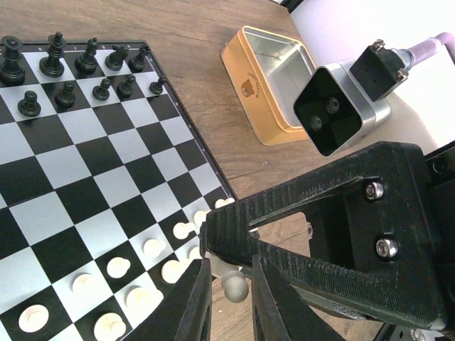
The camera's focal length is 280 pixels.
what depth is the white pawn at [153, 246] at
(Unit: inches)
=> Approx. 9.7 in
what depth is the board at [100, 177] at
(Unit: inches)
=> Approx. 9.7 in
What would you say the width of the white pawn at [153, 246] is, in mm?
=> Approx. 17 mm
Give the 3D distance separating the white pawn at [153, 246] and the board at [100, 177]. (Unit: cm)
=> Approx. 7.8 cm
